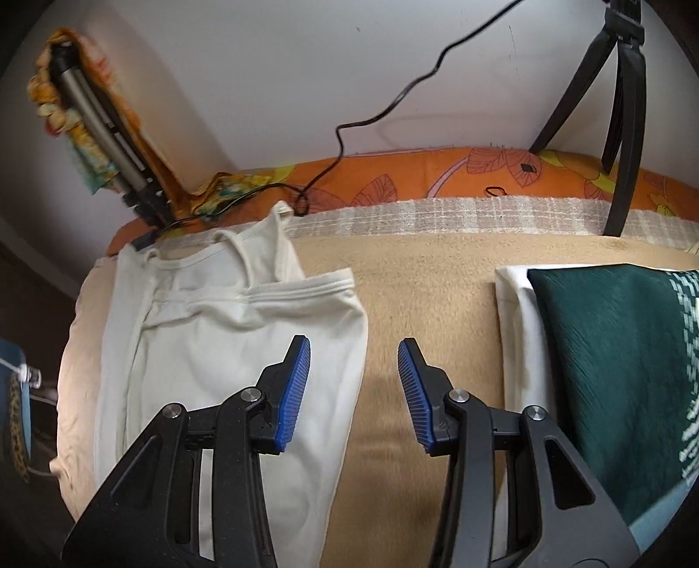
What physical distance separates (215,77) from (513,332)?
30.8 cm

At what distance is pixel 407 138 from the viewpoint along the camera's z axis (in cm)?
23.3

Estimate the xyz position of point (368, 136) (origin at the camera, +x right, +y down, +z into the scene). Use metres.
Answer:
(0.016, -0.136, 0.237)

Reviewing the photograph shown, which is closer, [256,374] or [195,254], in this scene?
[256,374]

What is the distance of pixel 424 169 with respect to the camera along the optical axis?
22.3 centimetres

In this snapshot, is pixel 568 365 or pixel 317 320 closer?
pixel 568 365

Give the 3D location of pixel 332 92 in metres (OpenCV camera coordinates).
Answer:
(-0.017, -0.162, 0.198)

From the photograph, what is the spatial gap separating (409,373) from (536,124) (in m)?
0.249

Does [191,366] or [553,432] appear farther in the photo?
[191,366]

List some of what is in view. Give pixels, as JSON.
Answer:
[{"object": "folded tripod", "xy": [101, 131]}, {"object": "ring-light tripod", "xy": [621, 109]}]

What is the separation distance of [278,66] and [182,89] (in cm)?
11.2

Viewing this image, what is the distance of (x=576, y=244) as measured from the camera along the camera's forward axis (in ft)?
0.465

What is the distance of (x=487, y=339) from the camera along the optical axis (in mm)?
134

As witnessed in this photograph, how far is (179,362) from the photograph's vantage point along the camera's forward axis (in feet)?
0.577

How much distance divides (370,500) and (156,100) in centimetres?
39.5

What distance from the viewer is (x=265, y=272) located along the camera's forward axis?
186 mm

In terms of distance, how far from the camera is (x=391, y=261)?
177 mm

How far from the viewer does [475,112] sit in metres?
0.190
